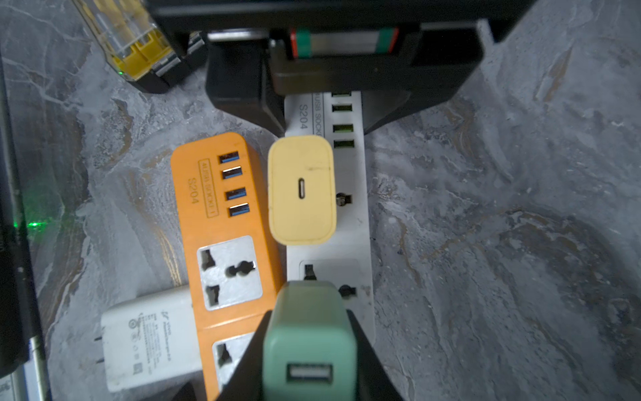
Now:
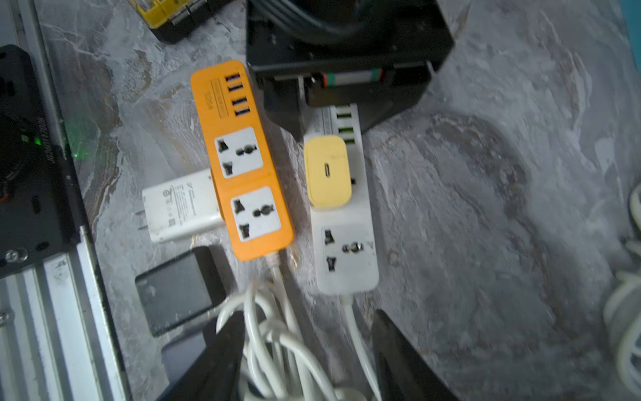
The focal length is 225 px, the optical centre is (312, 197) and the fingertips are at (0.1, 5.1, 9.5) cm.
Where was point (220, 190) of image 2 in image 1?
[201, 328]
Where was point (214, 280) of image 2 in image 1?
out of view
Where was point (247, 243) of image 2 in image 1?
out of view
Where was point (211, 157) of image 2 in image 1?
[191, 276]
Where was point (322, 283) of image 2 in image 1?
out of view
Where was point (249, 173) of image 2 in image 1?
[242, 305]
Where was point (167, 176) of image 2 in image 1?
[142, 278]
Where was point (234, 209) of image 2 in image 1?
[217, 359]
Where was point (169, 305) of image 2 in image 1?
out of view
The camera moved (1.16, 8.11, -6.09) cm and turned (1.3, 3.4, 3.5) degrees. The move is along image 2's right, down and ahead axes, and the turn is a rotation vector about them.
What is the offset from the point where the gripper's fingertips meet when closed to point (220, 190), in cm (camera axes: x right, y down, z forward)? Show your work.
In image 1: (201, 328)
Lens distortion: small
Corrected for the turn = (201, 328) rotated by (-1.3, -3.4, -3.5) degrees = (191, 346)
Shift in y = 346 - 190 = 156 px
Pixels from centre = 346 - 197 = 149 px
Depth = (focal length × move down - pixels from centre × move ahead) / shift = (225 × 8.11 - 149 × (-6.09)) / 156 = (1824.75 - (-907.41)) / 156 = 2732.16 / 156 = 17.5 cm
Right of the camera = (x - centre x) × depth / focal length = (220 - 312) × 17.5 / 225 = -7.2 cm
Down from the camera = (y - centre y) × depth / focal length = (190 - 197) × 17.5 / 225 = -0.5 cm
From the fingertips = (right, down, depth) - fingertips = (-7.2, -0.5, 17.5) - (0.1, 5.1, 9.5) = (-7.3, -5.6, 8.0) cm
Between the fingers? no
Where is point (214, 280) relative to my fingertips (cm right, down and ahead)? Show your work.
In image 1: out of view, so can't triangulate
Estimated depth ≈ 19.1 cm
Right of the camera ≈ -8.3 cm
Down from the camera ≈ 6.6 cm
From the fingertips = (right, down, depth) - fingertips = (-8.3, 6.6, 19.1) - (0.1, 5.1, 9.5) = (-8.4, 1.5, 9.6) cm
Between the fingers? no
